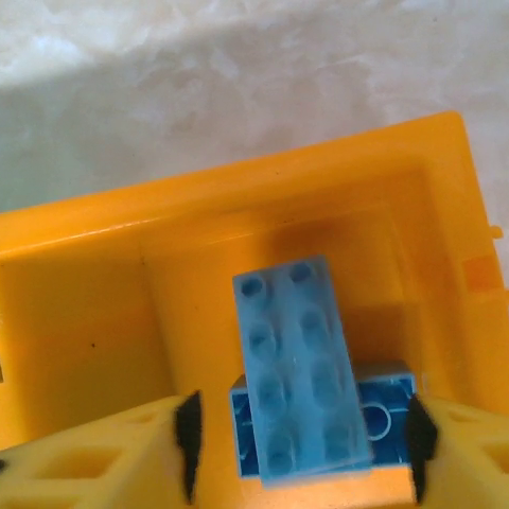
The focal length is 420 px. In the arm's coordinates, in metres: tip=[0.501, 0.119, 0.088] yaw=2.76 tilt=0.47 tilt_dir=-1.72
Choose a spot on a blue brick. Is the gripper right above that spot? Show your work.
Blue brick: at (298, 361)
Where the gripper would land: (313, 381)
Error right in the picture ≈ -0.004 m
Error up in the picture ≈ 0.006 m
Picture right, in the arm's axes = (cos(yaw), sin(yaw)) = (cos(2.76), sin(2.76)) = (-0.928, 0.372)
Picture up, in the arm's axes = (-sin(yaw), cos(yaw)) = (-0.372, -0.928)
Move = error right × picture right + error up × picture up = -0.004 × (-0.928, 0.372) + 0.006 × (-0.372, -0.928) = (0.001, -0.007) m
Target = tip + move = (0.501, 0.119) + (0.001, -0.007) = (0.502, 0.112) m
Distance to move = √(0.001² + (-0.007)²) = 0.007 m
Lined up (within 0.02 m)? 0.007 < 0.02, so yes
